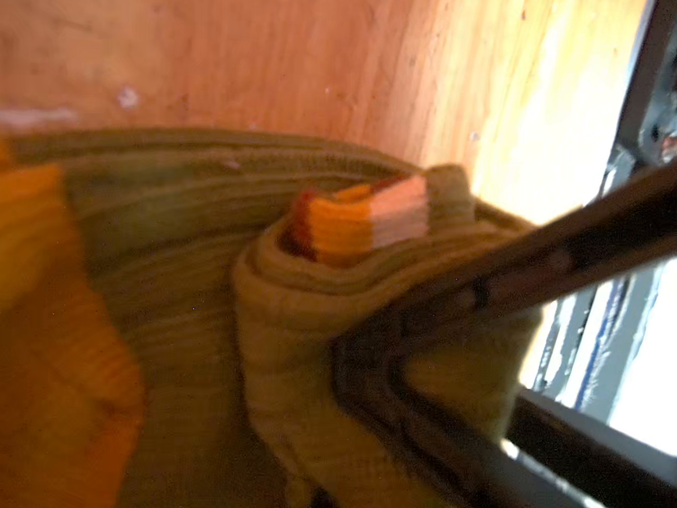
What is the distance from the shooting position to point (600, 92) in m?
0.139

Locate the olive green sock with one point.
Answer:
(300, 306)

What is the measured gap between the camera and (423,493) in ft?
0.228

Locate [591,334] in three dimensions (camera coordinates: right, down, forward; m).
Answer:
(0.139, 0.042, 0.193)

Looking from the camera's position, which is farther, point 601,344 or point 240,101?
point 601,344

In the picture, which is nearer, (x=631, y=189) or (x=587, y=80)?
(x=631, y=189)

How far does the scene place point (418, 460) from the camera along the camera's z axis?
6.3 centimetres

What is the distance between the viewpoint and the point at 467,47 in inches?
3.95

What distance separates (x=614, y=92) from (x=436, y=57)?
4.00 inches

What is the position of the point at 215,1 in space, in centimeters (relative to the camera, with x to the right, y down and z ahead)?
(-2.1, -4.1, 7.0)

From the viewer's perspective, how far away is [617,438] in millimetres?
64

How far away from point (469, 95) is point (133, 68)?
3.21 inches

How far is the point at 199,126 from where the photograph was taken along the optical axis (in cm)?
7.3

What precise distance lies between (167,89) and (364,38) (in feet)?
0.140

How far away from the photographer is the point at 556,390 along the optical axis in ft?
0.614

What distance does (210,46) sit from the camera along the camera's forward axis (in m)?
0.071

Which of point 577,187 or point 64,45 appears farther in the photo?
point 577,187

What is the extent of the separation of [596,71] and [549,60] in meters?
0.032
